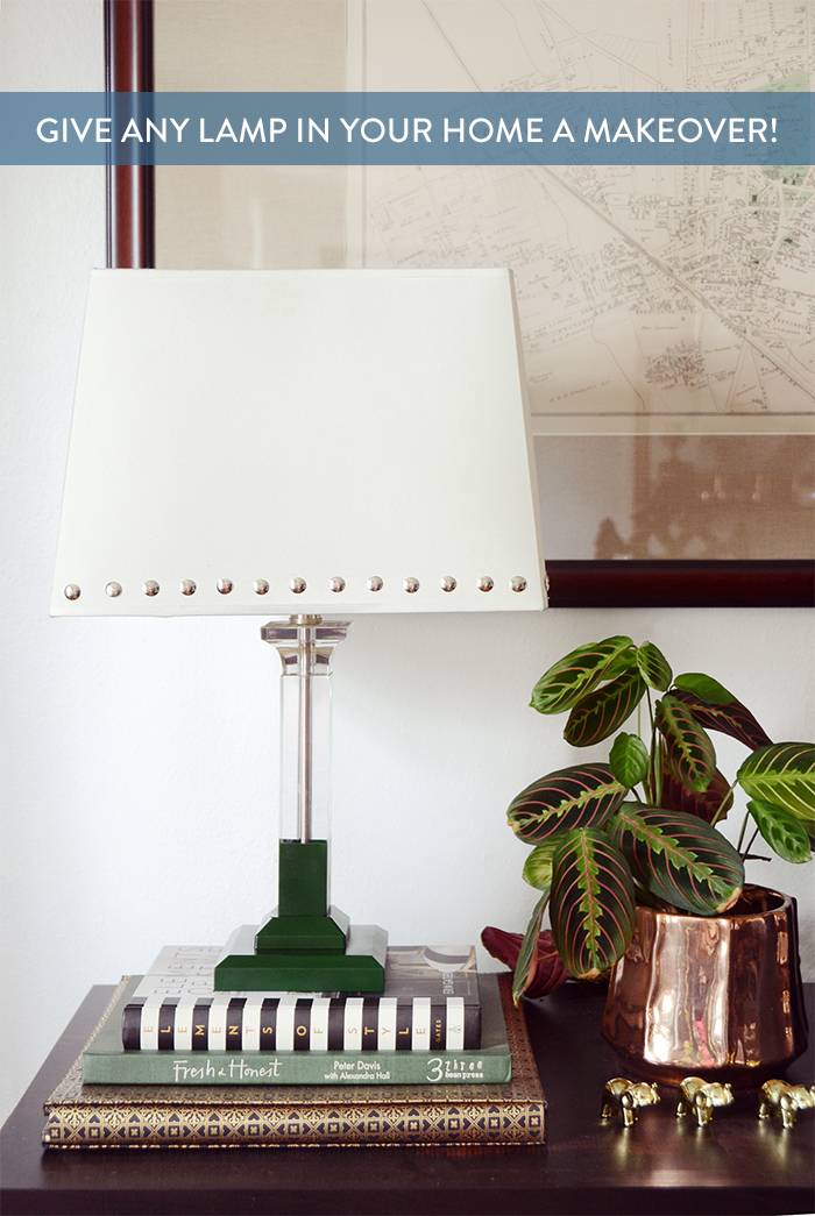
If you stretched a string from the black and white striped book located at column 314, row 1017 straight to the green book located at column 297, row 1062, how long would it be? (Unit: meters)
Answer: 0.03
How far is the table lamp located at column 300, row 504 from me, looking through this camera? (Unit: meters)
Answer: 1.19
What's the range from the camera to the geometric patterned book located at column 305, row 1110? (Unit: meters)
Answer: 1.19
How far back from the lens is the copper pot located at column 711, row 994? (Unit: meters)
Answer: 1.24
please estimate depth for the green book located at column 297, row 1062
(Unit: meters)
Answer: 1.21
Estimate how far from the lens the stack of books located at column 303, row 1062 is. (Unit: meters)
Answer: 1.21
Say the depth of the black and white striped book located at column 314, row 1017. (Unit: meters)
Answer: 1.23
